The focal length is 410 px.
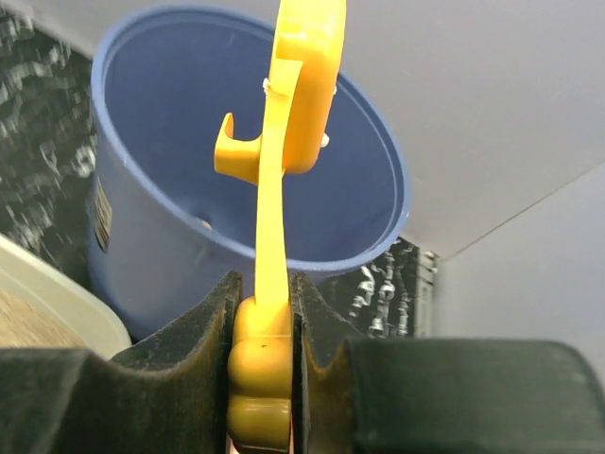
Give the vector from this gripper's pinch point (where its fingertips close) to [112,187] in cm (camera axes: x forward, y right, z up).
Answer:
(10.8, -10.8, 4.4)

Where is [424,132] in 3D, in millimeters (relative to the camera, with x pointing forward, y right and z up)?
(605, 178, 137)

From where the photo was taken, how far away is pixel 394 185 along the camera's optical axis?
34.0 centimetres

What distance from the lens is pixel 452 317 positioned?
0.68m

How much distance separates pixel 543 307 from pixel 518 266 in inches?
3.48

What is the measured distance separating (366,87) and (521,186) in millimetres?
283

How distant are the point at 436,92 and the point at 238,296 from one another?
52.5 cm

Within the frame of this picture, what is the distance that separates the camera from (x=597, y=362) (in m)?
0.44

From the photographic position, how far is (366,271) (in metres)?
0.66

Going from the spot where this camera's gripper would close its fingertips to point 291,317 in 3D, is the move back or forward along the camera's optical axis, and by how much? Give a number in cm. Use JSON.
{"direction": "back", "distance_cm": 5.3}

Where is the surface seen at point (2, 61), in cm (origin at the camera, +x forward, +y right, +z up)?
(52.5, -39.8, 21.9)

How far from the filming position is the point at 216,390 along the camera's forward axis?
54mm

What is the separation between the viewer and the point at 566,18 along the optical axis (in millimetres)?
469

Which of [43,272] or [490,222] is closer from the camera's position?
[43,272]

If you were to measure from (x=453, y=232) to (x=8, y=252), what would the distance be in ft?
2.13

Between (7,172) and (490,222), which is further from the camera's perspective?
(490,222)

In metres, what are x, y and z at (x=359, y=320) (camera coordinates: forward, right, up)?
(0.603, 0.083, -0.136)

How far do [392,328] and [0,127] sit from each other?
59.0 cm

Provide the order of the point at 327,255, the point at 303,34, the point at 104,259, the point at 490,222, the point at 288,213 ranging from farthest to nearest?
the point at 490,222, the point at 288,213, the point at 327,255, the point at 104,259, the point at 303,34

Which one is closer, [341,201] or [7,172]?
[341,201]

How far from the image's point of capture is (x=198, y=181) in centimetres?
45.8

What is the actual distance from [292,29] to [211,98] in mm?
242

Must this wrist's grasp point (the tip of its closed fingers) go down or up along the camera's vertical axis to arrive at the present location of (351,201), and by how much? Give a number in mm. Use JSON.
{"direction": "up", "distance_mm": 42}

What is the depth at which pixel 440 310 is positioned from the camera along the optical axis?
70.3 centimetres

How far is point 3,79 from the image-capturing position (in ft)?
1.68

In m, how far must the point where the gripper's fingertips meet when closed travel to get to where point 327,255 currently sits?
0.23

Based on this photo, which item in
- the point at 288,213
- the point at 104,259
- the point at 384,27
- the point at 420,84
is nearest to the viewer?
the point at 104,259
